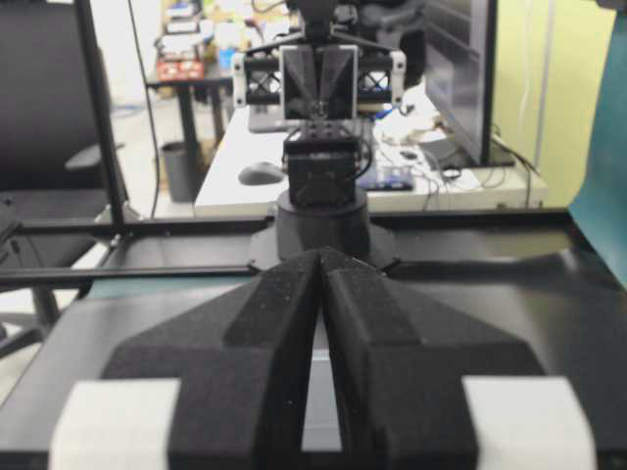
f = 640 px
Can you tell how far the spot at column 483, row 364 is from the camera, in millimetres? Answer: roughly 81 millimetres
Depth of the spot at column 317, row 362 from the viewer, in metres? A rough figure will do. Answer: roughly 0.59 metres
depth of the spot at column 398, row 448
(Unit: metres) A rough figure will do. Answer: roughly 0.08 metres
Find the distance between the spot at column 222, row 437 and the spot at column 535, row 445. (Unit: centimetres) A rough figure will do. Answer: roughly 3 centimetres
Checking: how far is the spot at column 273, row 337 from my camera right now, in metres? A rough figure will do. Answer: roughly 0.09 metres
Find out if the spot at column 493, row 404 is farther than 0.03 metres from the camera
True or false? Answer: true
